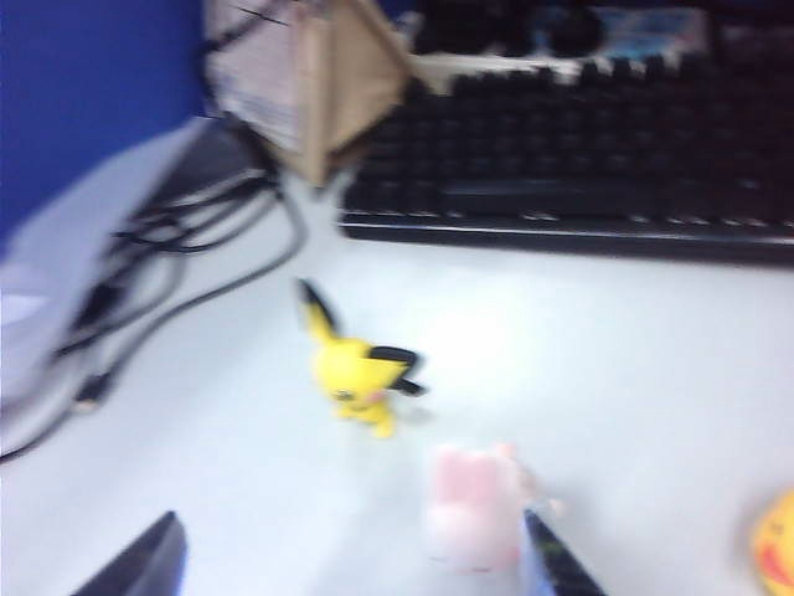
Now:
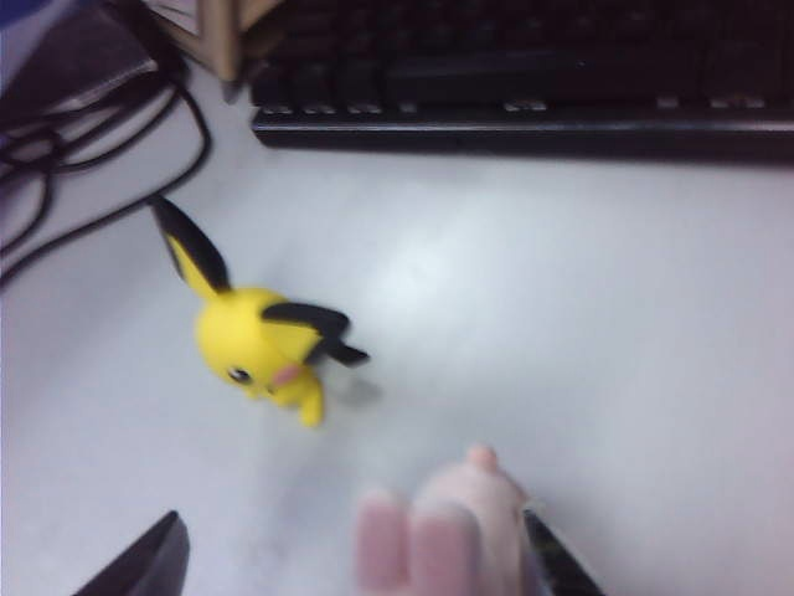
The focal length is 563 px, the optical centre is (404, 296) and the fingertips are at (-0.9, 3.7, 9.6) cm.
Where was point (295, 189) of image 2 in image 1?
[369, 270]
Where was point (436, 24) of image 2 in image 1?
[476, 157]
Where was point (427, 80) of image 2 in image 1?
[469, 197]
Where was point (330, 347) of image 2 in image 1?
[403, 380]
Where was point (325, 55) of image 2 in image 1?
[397, 175]
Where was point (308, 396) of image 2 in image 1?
[382, 417]
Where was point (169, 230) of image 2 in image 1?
[298, 296]
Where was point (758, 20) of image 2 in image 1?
[702, 165]
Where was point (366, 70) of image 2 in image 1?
[425, 187]
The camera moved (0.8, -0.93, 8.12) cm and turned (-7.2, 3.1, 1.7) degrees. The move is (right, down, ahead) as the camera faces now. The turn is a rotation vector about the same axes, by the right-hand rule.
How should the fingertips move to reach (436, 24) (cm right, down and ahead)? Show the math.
Same point in image 1: (476, 157)
Lens distortion: small
Corrected for the turn = (476, 157) rotated by (7.2, -3.1, -1.7) degrees = (442, 78)
Disparity in y = 78 - 24 = 54 px
Pixels from centre = 78 - 296 = -218 px
Depth = (focal length * move down - pixels from centre * move ahead) / disparity = (563 * (-0.93) - (-218) * 8.12) / 54 = (-523.59 - (-1770.16)) / 54 = 1246.57 / 54 = 23.1 cm
Right of the camera = (x - centre x) * depth / focal length = (436 - 404) * 23.1 / 563 = 1.3 cm
Down from the camera = (y - centre y) * depth / focal length = (24 - 296) * 23.1 / 563 = -11.2 cm
From the fingertips = (right, down, depth) - fingertips = (1.3, -11.2, 23.1) - (-0.9, 3.7, 9.6) = (2.2, -14.9, 13.5) cm
Between the fingers? no
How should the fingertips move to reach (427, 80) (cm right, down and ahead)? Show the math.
Same point in image 1: (469, 197)
Lens distortion: small
Corrected for the turn = (469, 197) rotated by (7.2, -3.1, -1.7) degrees = (436, 121)
Disparity in y = 121 - 80 = 41 px
Pixels from centre = 121 - 296 = -175 px
Depth = (focal length * move down - pixels from centre * move ahead) / disparity = (563 * (-0.93) - (-175) * 8.12) / 41 = (-523.59 - (-1421)) / 41 = 897.41 / 41 = 21.9 cm
Right of the camera = (x - centre x) * depth / focal length = (427 - 404) * 21.9 / 563 = 0.9 cm
Down from the camera = (y - centre y) * depth / focal length = (80 - 296) * 21.9 / 563 = -8.4 cm
From the fingertips = (right, down, depth) - fingertips = (0.9, -8.4, 21.9) - (-0.9, 3.7, 9.6) = (1.8, -12.1, 12.3) cm
Between the fingers? no
